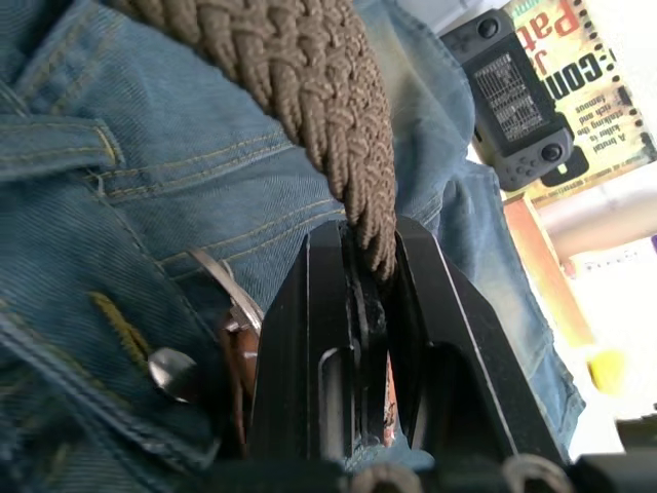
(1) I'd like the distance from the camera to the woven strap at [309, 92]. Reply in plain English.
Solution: The distance between the lens and the woven strap at [309, 92] is 0.060 m.
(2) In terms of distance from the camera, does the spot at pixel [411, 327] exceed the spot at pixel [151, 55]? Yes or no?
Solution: no
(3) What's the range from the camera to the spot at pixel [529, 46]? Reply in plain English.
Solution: The distance from the camera to the spot at pixel [529, 46] is 0.547 m.
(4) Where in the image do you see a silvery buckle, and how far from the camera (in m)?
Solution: [234, 297], 0.118 m
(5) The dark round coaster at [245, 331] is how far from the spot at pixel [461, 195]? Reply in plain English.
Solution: I'd need a view that shows the dark round coaster, and this one doesn't.
